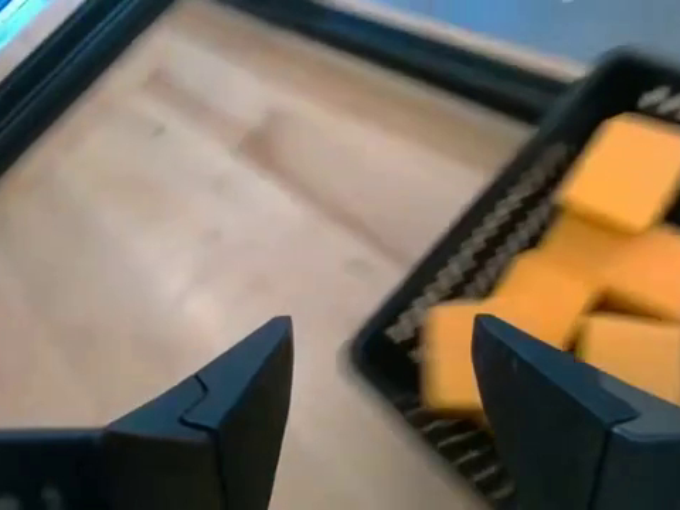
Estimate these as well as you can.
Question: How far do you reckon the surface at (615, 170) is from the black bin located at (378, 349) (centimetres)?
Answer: 10.4 cm

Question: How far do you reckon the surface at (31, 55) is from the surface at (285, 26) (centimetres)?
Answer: 25.5 cm

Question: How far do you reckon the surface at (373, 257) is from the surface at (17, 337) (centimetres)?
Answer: 23.7 cm

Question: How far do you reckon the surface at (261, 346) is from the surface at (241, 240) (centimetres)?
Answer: 18.3 cm

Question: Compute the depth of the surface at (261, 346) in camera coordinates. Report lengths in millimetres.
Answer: 88 mm

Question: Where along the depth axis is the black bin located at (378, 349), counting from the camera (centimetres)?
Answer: 15.6 cm

